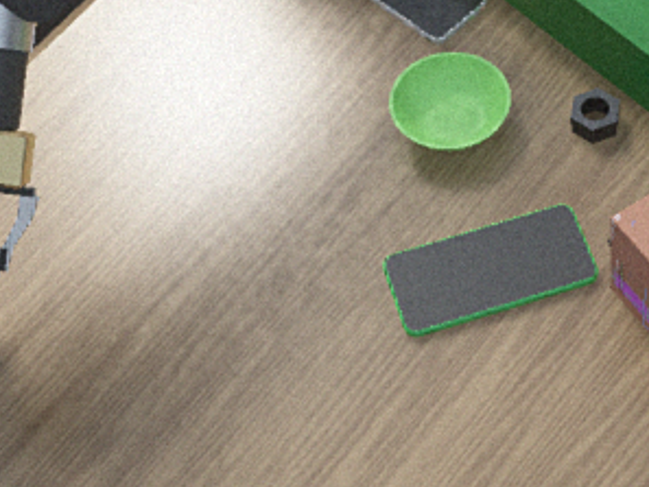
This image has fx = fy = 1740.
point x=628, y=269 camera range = 1.31 meters
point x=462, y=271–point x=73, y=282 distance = 0.31 meters
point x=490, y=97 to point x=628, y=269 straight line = 0.24 meters
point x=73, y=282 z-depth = 1.44 meters
